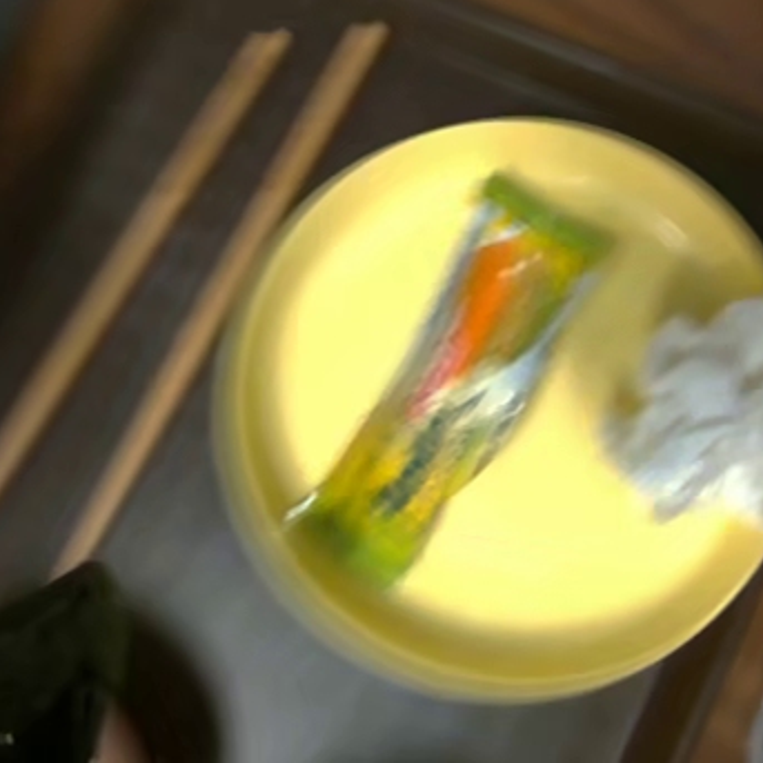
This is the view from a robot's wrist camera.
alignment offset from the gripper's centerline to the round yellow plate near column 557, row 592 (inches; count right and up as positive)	(1.6, -3.8)
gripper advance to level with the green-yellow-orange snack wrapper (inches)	5.3
